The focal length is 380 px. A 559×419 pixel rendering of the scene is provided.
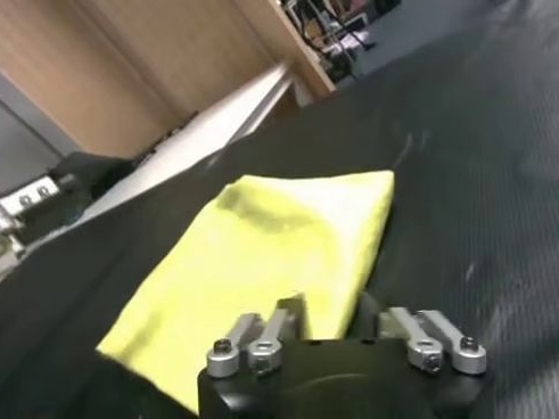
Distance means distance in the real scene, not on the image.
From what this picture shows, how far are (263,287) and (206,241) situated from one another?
0.099 meters

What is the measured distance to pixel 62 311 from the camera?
65.4cm

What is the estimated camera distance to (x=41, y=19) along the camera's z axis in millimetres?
1879

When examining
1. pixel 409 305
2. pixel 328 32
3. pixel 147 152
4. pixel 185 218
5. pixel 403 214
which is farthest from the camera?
pixel 328 32

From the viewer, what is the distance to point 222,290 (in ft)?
0.965

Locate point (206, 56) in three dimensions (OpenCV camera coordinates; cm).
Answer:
(-29.4, -62.5, 157.4)

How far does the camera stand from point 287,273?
10.71 inches

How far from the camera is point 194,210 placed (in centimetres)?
60.7

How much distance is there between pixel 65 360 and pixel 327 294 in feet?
1.295

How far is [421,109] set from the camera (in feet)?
1.179

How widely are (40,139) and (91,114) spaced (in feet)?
5.602

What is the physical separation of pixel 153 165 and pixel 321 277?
1.151 m

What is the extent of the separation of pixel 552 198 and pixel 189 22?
1.574 metres

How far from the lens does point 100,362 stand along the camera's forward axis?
0.408 metres

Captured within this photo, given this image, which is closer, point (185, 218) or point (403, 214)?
point (403, 214)

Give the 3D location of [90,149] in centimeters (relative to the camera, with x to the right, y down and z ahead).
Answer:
(-98.6, -31.2, 206.4)

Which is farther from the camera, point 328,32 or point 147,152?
point 328,32

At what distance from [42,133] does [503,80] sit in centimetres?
380.7

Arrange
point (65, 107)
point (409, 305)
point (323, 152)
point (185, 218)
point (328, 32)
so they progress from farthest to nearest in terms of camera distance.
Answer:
point (328, 32)
point (65, 107)
point (185, 218)
point (323, 152)
point (409, 305)

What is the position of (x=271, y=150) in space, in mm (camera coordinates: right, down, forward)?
(-11, -88, 571)

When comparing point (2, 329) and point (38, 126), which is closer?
point (2, 329)

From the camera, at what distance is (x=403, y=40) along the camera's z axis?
331.3 centimetres

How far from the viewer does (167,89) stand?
67.49 inches
